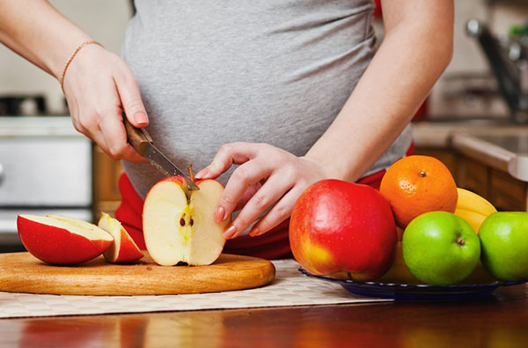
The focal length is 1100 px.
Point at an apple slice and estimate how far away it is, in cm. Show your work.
Position in the image: (62, 239)
Endpoints: (18, 232), (109, 246)
Size in pixels = sqrt((109 - 18)^2 + (246 - 232)^2) = 92 px
Physical size ≈ 9.1 cm
Depth = focal length * physical size / size in pixels = 1100 * 9.1 / 92 = 108.8 cm
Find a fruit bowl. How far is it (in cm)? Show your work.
Position in the image: (414, 288)
Endpoints: (298, 269), (527, 281)
Size in pixels = sqrt((527 - 298)^2 + (281 - 269)^2) = 229 px
Physical size ≈ 20.5 cm
Depth = focal length * physical size / size in pixels = 1100 * 20.5 / 229 = 98.5 cm
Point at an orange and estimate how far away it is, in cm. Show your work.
Position in the image: (418, 188)
Endpoints: (379, 191), (456, 185)
Size in pixels = sqrt((456 - 379)^2 + (191 - 185)^2) = 77 px
Physical size ≈ 7.1 cm
Depth = focal length * physical size / size in pixels = 1100 * 7.1 / 77 = 101.4 cm
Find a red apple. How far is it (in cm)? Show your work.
Position in the image: (343, 230)
Endpoints: (293, 211), (394, 250)
Size in pixels = sqrt((394 - 293)^2 + (250 - 211)^2) = 108 px
Physical size ≈ 9.6 cm
Depth = focal length * physical size / size in pixels = 1100 * 9.6 / 108 = 97.8 cm
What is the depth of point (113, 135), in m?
1.15
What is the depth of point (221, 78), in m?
1.29
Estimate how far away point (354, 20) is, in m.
1.35
